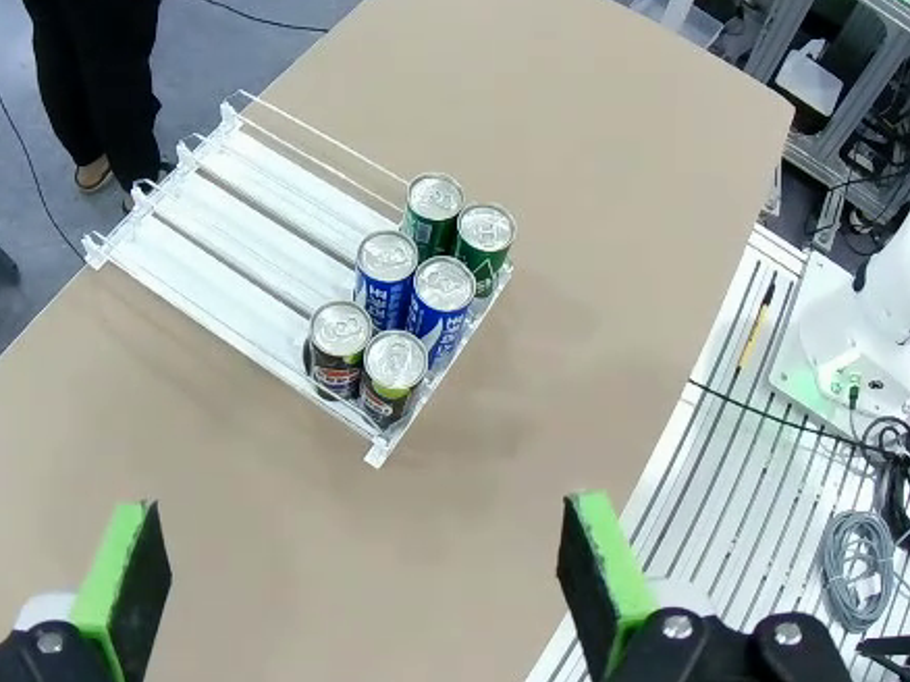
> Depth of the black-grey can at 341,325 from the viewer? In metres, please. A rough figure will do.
It's roughly 0.61 metres from the lens.
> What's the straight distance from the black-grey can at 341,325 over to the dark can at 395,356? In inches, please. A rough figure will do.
They're about 2 inches apart.
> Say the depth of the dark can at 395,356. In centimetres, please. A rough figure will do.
The depth is 60 centimetres.
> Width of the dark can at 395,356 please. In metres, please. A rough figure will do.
Approximately 0.04 metres.
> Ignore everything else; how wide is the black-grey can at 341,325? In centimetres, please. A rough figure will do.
Roughly 4 centimetres.
